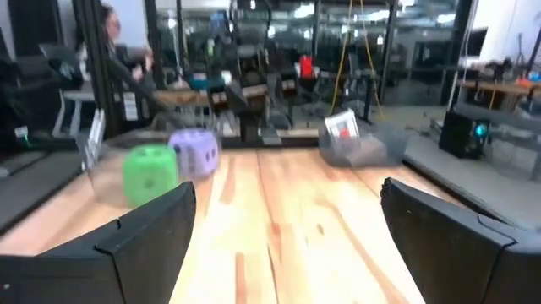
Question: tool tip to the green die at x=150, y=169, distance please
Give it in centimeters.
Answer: 38.8 centimeters

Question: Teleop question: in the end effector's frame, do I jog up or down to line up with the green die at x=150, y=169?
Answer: down

